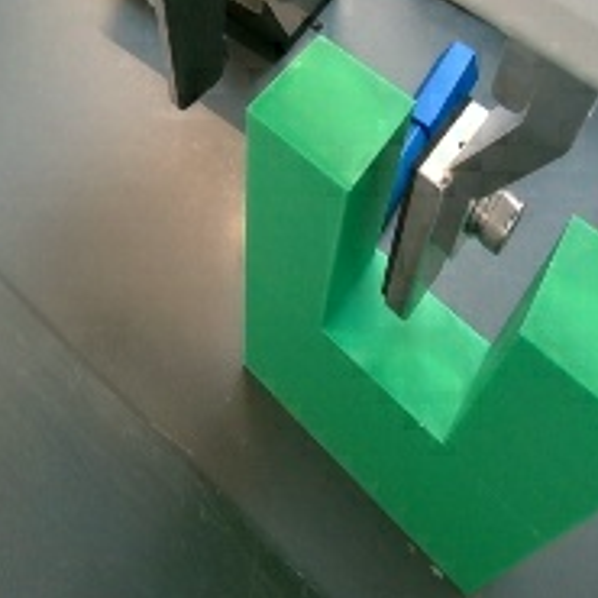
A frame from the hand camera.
Does pixel (234, 117) appear closer to the camera than pixel (1, 547) in this picture?
[A] Yes
[B] No
Answer: B
between pixel (395, 444) and pixel (302, 211) which is further from camera
[A] pixel (302, 211)
[B] pixel (395, 444)
Answer: B
What distance is pixel (328, 576) from the camera at?
[A] 89 millimetres
[B] 174 millimetres
Answer: B
What's the depth of pixel (82, 444) in this frame?
[A] 218 millimetres
[B] 154 millimetres
[C] 309 millimetres
Answer: B
How far apart are pixel (576, 344) and pixel (82, 444) in real space, point to point?
[A] 135 millimetres
[B] 259 millimetres
[C] 71 millimetres
[D] 496 millimetres
Answer: A
Calculate the distance from pixel (1, 547) to pixel (328, 576).
[A] 66 millimetres
[B] 102 millimetres
Answer: B
I'm checking: pixel (576, 344) further than 40 millimetres from the camera?
[A] No
[B] Yes
Answer: B
How long would a straight line from pixel (302, 211) to pixel (234, 117) be?
[A] 69 millimetres
[B] 149 millimetres
[C] 101 millimetres
[D] 47 millimetres
Answer: B
